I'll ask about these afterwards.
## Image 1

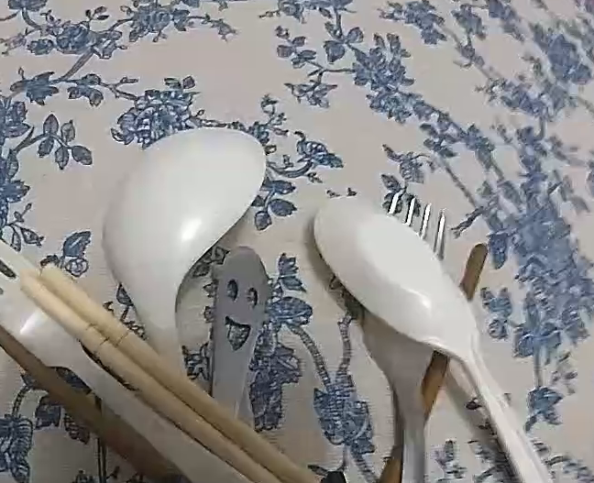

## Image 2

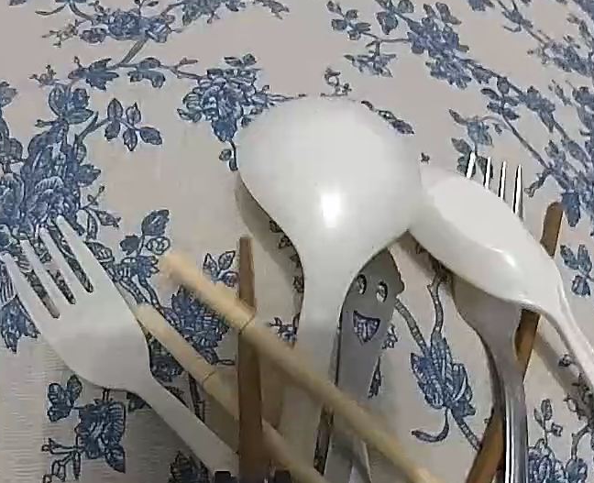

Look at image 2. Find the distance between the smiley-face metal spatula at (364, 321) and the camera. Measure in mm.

164 millimetres.

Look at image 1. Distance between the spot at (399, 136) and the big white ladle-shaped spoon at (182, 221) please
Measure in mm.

116 millimetres.

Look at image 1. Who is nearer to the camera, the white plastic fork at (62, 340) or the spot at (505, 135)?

The white plastic fork at (62, 340).

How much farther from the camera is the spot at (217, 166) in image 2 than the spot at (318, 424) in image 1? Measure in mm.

27 millimetres.

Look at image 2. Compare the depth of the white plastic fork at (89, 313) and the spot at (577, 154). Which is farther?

The spot at (577, 154).

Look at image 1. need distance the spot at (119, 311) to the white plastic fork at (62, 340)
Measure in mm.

20 millimetres.

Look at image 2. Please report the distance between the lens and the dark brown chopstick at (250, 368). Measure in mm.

145 millimetres.

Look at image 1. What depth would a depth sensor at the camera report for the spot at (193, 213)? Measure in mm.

164 millimetres.

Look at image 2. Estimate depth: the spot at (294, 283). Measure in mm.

167 millimetres.

